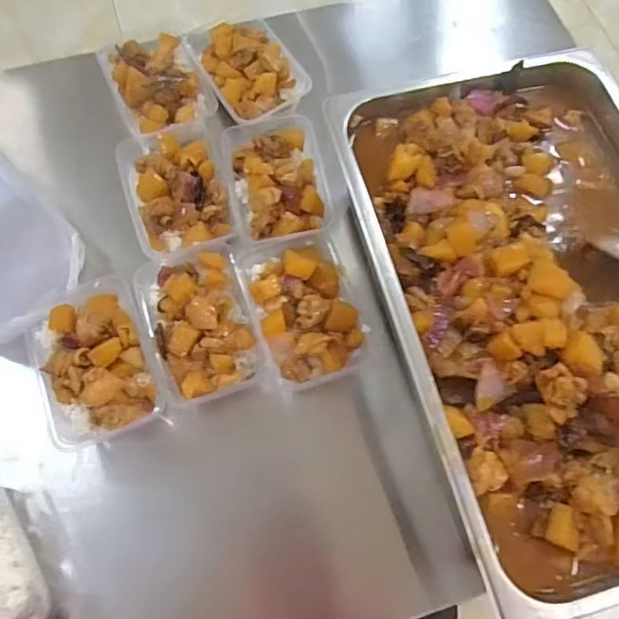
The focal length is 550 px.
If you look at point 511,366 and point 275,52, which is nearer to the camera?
point 511,366

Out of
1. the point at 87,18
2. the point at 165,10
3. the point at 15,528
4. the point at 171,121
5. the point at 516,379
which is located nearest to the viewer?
the point at 516,379

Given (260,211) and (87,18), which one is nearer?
(260,211)

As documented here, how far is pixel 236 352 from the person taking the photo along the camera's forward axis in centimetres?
59.1

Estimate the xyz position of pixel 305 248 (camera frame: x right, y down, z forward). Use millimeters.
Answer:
(-5, -70, 631)

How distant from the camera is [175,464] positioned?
0.655 meters

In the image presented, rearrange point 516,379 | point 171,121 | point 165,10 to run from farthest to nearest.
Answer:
point 165,10
point 171,121
point 516,379

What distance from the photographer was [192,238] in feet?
2.078

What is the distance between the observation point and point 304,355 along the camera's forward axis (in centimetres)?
57.3

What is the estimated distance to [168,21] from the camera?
1850 mm

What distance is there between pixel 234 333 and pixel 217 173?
200 mm

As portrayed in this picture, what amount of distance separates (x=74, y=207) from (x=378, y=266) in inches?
33.83

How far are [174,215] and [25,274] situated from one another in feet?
0.562

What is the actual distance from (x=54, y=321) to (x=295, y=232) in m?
0.277

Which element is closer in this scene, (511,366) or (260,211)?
(511,366)

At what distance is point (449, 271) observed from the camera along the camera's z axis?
521mm

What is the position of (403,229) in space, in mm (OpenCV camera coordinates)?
(96, -81, 559)

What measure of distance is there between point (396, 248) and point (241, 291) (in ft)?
0.582

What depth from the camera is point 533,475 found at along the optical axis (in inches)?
18.48

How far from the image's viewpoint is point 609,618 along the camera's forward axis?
1.217m

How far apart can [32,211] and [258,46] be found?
35.0 centimetres

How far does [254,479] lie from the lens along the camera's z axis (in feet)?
2.362

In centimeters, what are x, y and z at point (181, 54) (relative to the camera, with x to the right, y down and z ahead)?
(-16.5, -32.7, 70.5)
